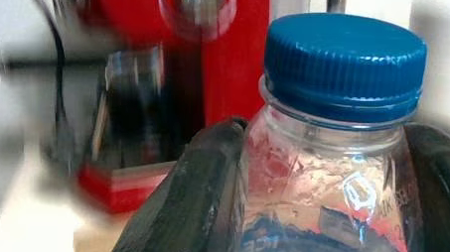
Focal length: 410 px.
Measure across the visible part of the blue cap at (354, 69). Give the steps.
True size: about 2.9 cm
Edge pixels: (265, 56), (422, 79)
Apparent size = sqrt((422 - 265)^2 + (79 - 56)^2) = 159 px
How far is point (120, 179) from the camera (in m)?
0.403
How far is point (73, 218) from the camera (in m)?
0.400
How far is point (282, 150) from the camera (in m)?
0.083
